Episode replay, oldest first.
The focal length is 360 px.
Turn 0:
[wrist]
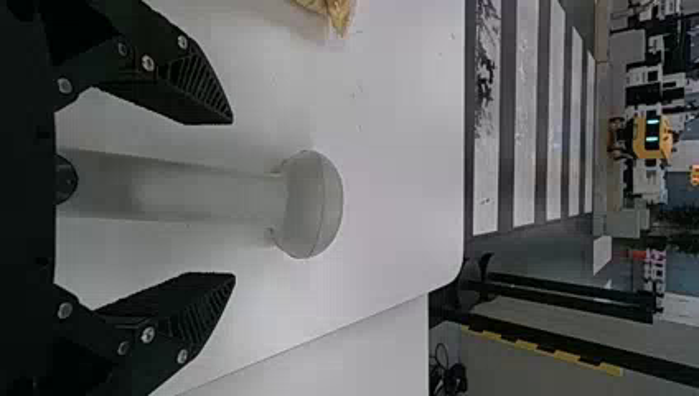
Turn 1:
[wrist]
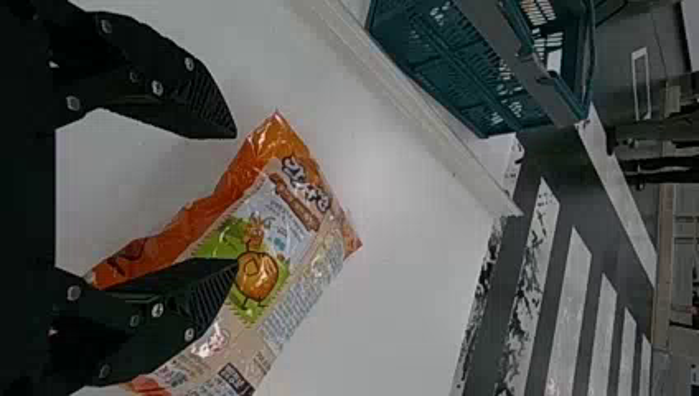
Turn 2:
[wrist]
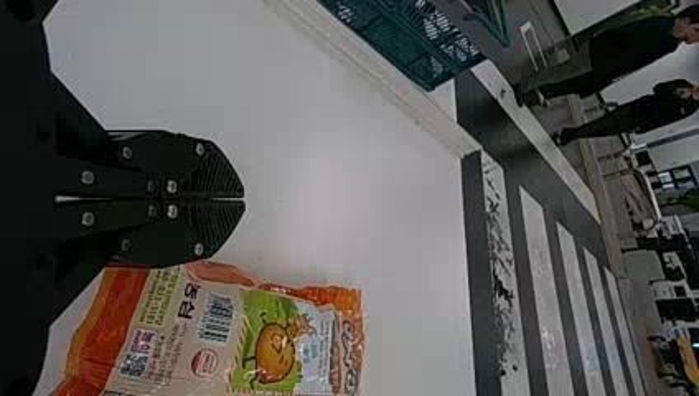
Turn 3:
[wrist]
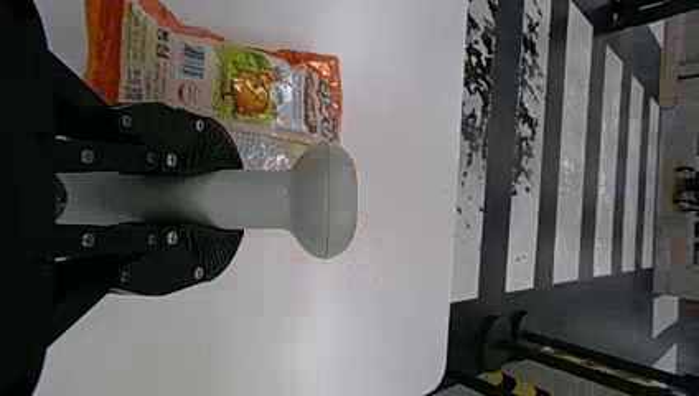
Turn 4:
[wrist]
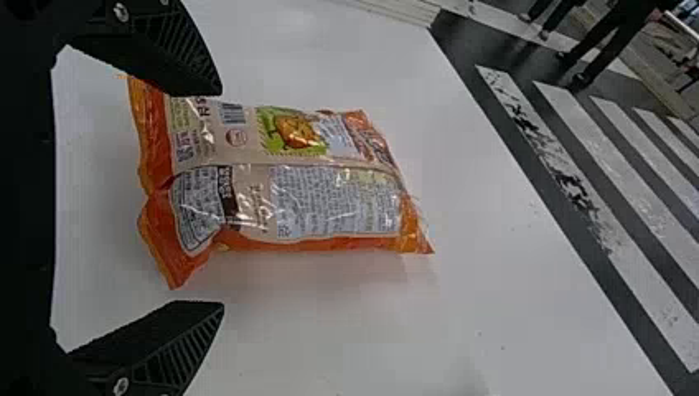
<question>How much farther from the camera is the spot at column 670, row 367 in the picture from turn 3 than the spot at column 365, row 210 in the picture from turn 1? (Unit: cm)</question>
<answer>530</answer>
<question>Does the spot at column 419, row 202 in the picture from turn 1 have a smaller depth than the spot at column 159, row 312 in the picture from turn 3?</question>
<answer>no</answer>
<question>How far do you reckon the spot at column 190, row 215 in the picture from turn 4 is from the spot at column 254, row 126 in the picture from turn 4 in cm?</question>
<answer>8</answer>
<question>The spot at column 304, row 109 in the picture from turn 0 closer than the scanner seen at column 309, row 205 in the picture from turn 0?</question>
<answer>no</answer>
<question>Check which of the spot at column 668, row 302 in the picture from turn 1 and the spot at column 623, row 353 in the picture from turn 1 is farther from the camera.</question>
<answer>spot at column 668, row 302 in the picture from turn 1</answer>
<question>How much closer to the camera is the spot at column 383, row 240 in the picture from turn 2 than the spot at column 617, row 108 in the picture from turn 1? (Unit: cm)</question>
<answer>364</answer>
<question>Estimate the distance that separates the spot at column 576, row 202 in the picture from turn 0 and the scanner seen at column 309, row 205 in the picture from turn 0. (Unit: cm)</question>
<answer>501</answer>
